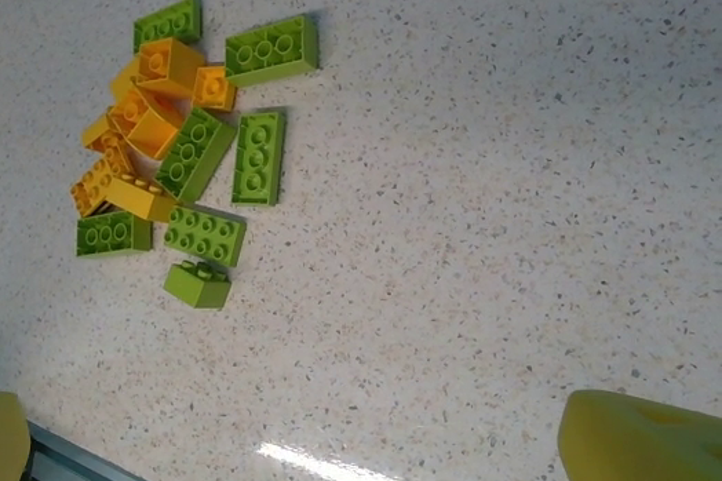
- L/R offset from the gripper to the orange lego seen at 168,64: 84 mm left
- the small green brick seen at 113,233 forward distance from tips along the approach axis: 303 mm
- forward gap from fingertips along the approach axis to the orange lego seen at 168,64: 324 mm
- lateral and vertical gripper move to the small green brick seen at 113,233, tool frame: 135 mm left, 125 mm down
